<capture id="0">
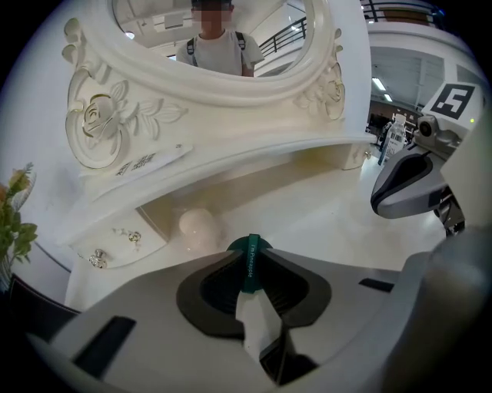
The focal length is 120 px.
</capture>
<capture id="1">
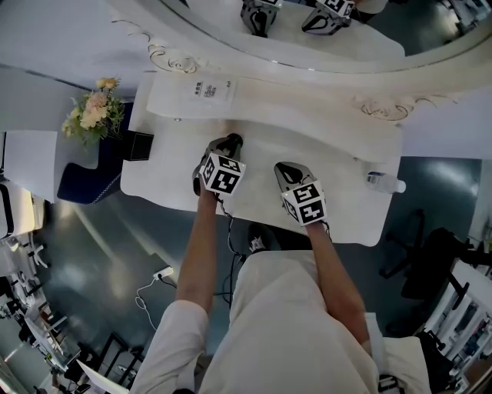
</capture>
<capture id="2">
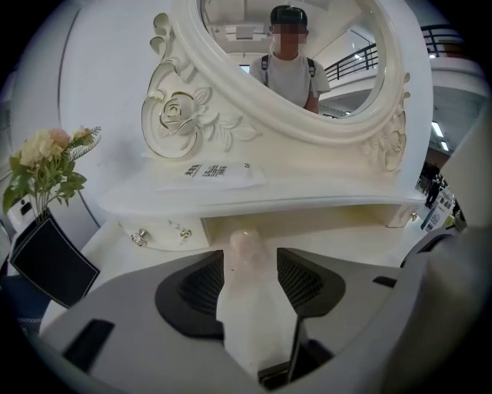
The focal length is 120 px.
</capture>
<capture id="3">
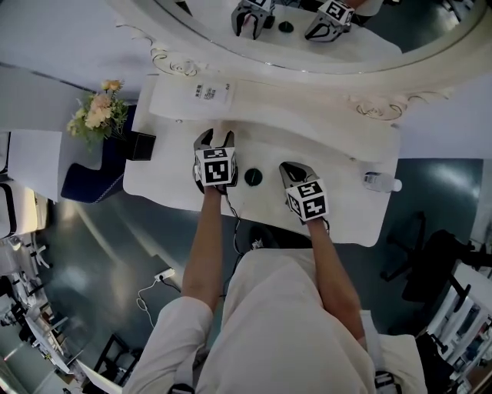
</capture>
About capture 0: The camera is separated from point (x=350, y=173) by 9.0 inches.
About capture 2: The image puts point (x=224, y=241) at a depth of 6.7 inches.
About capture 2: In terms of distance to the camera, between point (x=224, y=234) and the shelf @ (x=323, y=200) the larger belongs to point (x=224, y=234).
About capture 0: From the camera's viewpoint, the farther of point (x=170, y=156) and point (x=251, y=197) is point (x=251, y=197).
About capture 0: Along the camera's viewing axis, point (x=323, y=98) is 8.5 inches out.
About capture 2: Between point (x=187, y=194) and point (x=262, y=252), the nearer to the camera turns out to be point (x=187, y=194).
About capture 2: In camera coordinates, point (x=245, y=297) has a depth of 4.1 inches.
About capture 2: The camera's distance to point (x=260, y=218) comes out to 8.5 inches.
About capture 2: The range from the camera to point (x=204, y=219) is 5.3 inches.
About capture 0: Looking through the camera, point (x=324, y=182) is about 8.3 inches away.
